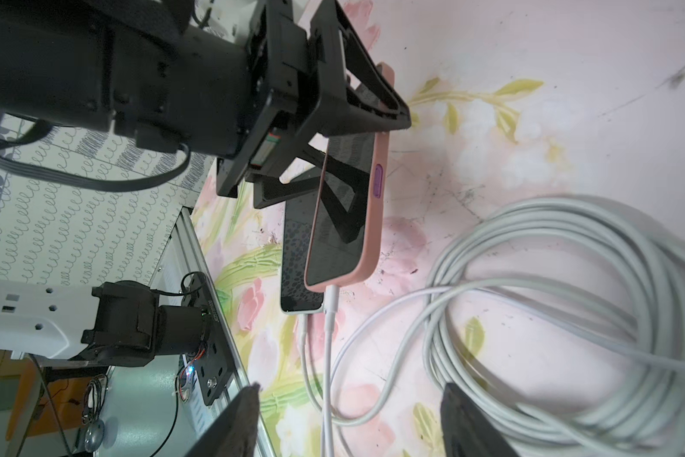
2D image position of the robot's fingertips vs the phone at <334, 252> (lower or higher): lower
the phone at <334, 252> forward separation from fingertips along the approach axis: 9.4 centimetres
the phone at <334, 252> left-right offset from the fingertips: left 0.9 centimetres
